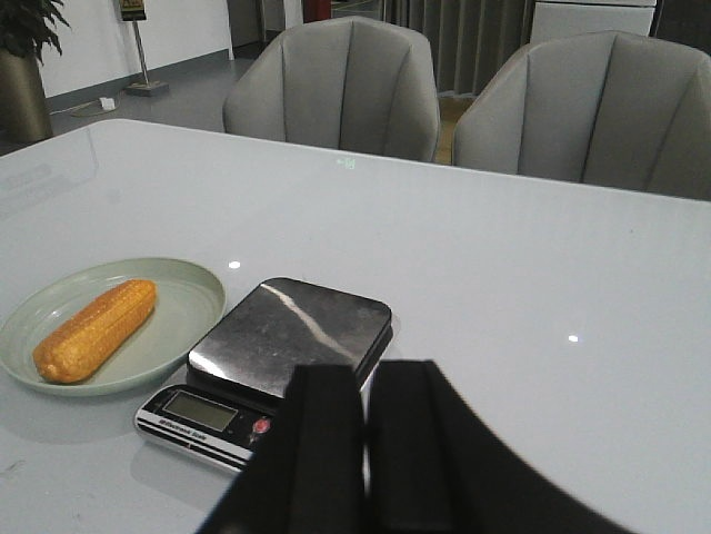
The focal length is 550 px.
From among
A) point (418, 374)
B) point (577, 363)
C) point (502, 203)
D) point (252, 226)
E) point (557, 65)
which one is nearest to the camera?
point (418, 374)

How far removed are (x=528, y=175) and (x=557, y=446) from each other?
0.799 meters

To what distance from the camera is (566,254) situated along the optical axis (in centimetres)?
64.8

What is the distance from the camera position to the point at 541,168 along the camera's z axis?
111.3 cm

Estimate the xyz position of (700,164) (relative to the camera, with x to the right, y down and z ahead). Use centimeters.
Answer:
(57.8, -14.9, 91.6)

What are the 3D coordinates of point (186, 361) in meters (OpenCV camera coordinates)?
(-0.139, 0.089, 0.458)

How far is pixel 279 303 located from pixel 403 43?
835 mm

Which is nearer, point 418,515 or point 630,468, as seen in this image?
point 418,515

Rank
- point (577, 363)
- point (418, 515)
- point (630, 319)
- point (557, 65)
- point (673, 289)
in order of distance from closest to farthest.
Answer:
point (418, 515), point (577, 363), point (630, 319), point (673, 289), point (557, 65)

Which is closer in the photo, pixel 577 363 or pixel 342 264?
pixel 577 363

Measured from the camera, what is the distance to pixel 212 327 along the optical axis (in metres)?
0.510

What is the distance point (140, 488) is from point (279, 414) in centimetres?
34.6

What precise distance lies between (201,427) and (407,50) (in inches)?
37.75

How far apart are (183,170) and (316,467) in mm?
871

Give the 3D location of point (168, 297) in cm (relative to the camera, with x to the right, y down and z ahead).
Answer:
(-18.8, 4.4, 56.2)

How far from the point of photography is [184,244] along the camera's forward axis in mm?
678

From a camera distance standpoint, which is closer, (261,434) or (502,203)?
(261,434)

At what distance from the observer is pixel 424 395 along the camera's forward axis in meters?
0.099

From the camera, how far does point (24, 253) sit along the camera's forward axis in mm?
664

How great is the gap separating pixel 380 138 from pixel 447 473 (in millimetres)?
1164

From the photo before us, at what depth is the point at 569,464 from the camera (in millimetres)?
396

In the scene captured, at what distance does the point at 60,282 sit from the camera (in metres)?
0.555

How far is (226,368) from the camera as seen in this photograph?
0.429m
